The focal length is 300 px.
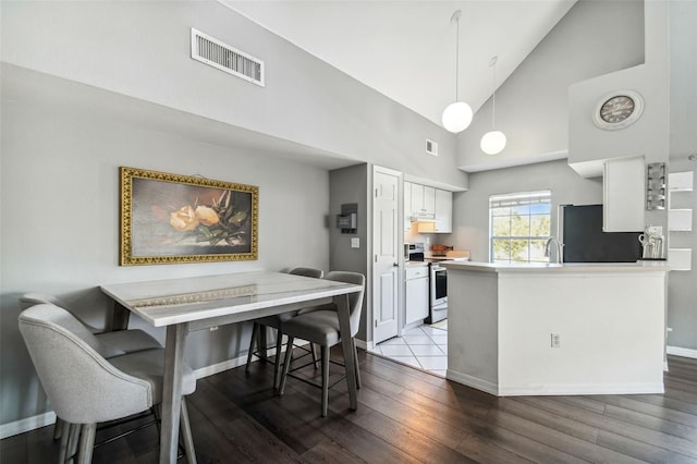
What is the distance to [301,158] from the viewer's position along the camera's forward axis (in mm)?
3414

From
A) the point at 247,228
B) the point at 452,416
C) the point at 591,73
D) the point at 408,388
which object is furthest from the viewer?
the point at 591,73

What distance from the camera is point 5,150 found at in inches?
78.8

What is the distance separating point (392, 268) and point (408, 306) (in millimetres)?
679

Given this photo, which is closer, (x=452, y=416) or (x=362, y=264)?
(x=452, y=416)

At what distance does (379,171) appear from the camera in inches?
147

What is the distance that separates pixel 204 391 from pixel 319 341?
3.89 ft

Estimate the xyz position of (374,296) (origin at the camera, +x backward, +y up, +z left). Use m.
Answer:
(-3.65, -0.78, -0.31)

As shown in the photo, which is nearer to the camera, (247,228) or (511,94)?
(247,228)

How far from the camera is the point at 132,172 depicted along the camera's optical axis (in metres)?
2.46

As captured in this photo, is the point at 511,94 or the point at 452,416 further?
the point at 511,94

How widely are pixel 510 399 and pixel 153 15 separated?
3.85 meters

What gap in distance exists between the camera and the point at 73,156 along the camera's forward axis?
2250 millimetres

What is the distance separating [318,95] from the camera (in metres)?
3.09

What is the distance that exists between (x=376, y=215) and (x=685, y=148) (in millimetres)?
3484

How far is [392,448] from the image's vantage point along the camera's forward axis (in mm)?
1877

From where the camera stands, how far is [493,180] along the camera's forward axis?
17.7 feet

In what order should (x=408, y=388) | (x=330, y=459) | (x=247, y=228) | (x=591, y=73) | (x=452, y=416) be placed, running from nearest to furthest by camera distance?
(x=330, y=459)
(x=452, y=416)
(x=408, y=388)
(x=247, y=228)
(x=591, y=73)

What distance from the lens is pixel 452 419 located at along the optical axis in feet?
7.09

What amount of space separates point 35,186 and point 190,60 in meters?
1.38

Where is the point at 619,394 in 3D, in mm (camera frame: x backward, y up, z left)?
(-2486, -1329, -2210)

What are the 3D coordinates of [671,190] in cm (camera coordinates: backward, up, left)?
(-340, 47, -360)

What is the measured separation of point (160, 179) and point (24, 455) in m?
1.98
